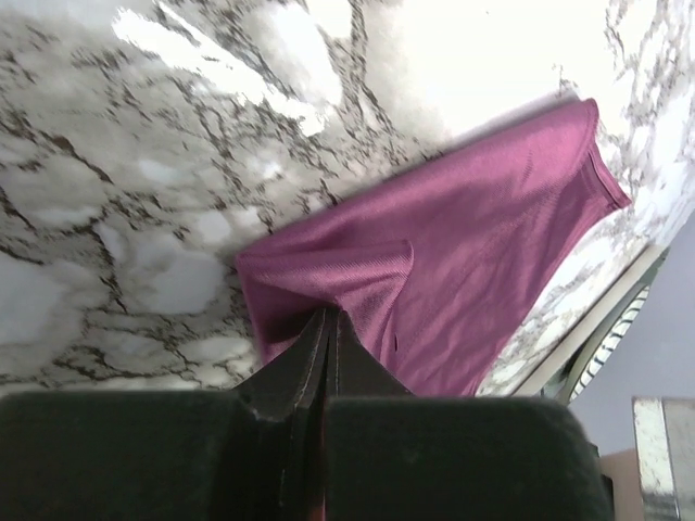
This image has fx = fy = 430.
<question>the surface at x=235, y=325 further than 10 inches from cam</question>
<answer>no</answer>
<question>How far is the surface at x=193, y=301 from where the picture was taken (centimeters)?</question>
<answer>12.4 centimeters.</answer>
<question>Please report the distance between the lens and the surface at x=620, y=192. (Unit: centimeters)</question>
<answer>Its depth is about 30.2 centimeters.</answer>
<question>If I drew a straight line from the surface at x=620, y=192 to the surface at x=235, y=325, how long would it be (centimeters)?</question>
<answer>About 29.2 centimeters apart.</answer>
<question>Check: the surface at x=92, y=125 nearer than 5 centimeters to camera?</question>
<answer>no</answer>
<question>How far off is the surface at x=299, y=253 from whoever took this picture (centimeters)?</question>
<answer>13.3 centimeters from the camera.</answer>
